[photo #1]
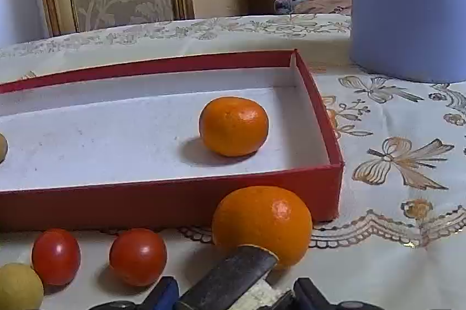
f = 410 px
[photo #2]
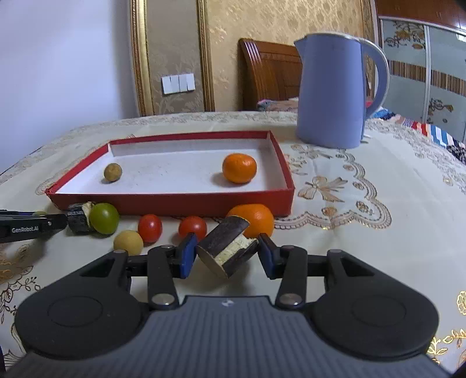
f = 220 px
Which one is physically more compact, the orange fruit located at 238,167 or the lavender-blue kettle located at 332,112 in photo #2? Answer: The orange fruit.
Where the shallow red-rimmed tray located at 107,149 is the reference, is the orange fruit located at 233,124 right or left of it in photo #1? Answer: Right.
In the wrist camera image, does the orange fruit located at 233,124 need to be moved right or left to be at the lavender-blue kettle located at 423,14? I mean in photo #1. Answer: Right.
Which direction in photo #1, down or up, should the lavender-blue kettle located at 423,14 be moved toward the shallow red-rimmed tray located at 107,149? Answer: Down.
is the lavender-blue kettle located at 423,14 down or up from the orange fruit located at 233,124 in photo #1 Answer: Up.
